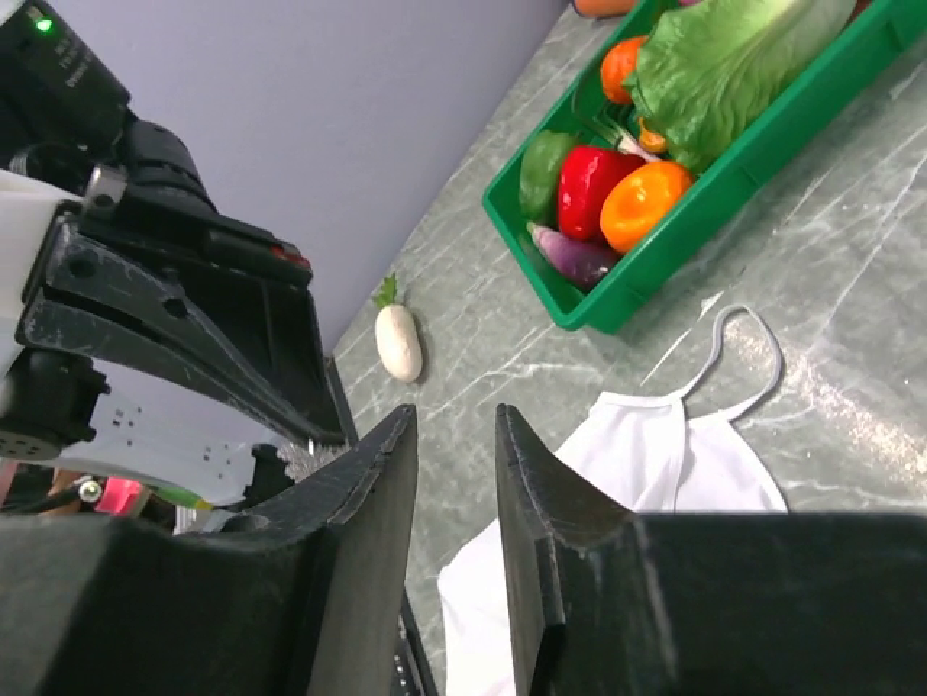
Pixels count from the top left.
Closer to the jaws, the garment near (658,460) or is it the green bin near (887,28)?
[A] the green bin [B] the garment
B
Report the depth value at the purple eggplant near (584,261).
[A] 93.0 centimeters [B] 51.0 centimeters
B
How far to the side of the end effector does the purple eggplant near (584,261) lie?
[A] 10.1 centimeters right [B] 10.1 centimeters left
A
